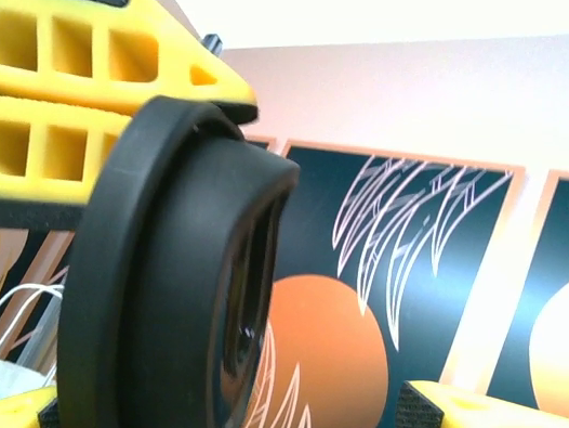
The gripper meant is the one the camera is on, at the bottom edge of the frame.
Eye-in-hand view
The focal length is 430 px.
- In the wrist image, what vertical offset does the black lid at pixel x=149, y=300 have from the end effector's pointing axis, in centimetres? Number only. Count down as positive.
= -3.5
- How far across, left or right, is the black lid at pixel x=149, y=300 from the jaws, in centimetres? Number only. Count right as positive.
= -1.5
